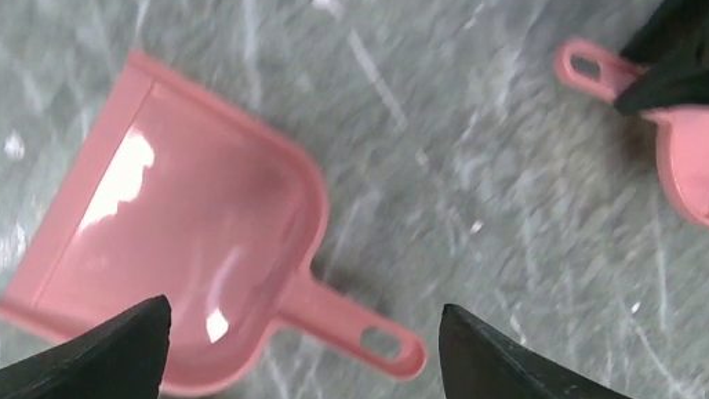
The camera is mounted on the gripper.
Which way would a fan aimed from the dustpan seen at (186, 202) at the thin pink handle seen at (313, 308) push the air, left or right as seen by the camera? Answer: right
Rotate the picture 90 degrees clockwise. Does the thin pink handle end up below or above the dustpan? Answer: below
